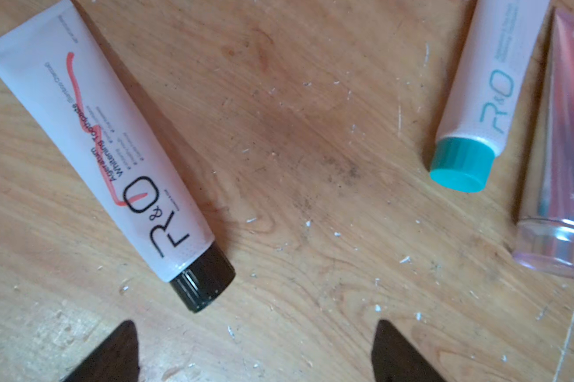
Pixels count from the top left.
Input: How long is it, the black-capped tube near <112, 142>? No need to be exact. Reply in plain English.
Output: It's 16 centimetres long.
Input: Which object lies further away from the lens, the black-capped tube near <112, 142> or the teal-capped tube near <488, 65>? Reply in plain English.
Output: The farther one is the teal-capped tube.
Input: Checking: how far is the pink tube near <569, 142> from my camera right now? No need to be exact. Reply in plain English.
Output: Around 18 centimetres.
